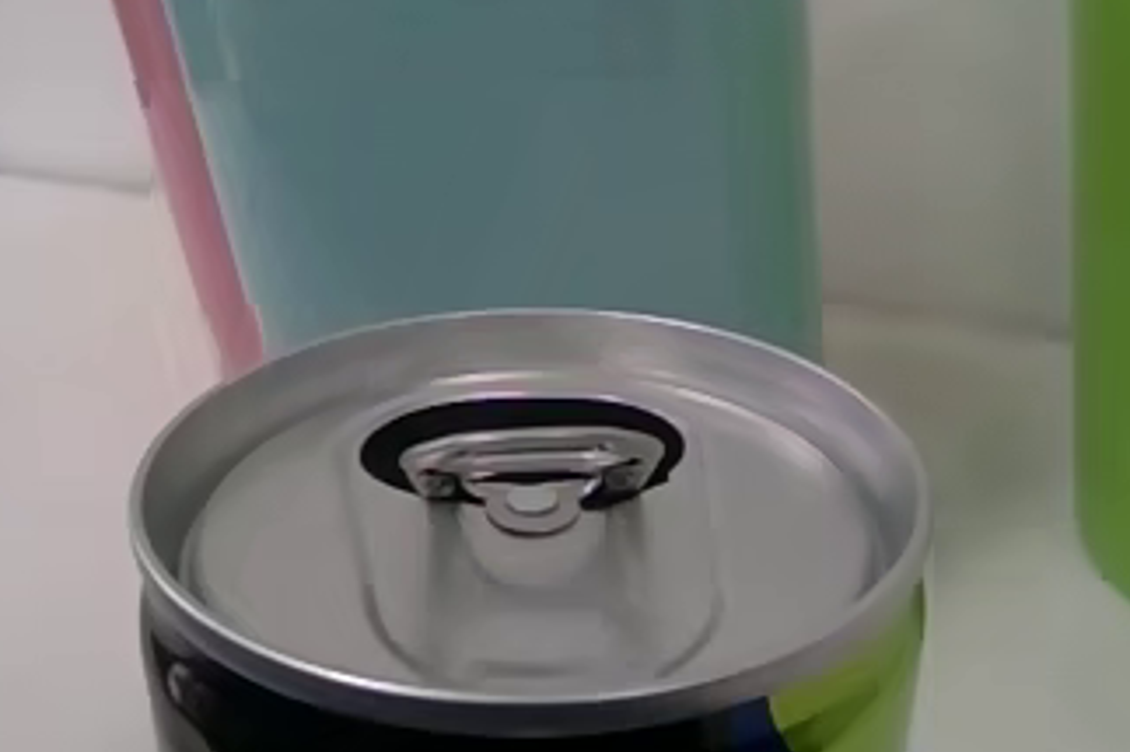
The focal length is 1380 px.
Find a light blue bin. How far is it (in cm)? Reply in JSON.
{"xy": [613, 68], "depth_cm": 28.1}
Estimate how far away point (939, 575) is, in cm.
41.3
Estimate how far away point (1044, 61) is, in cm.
50.2
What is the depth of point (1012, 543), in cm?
42.1
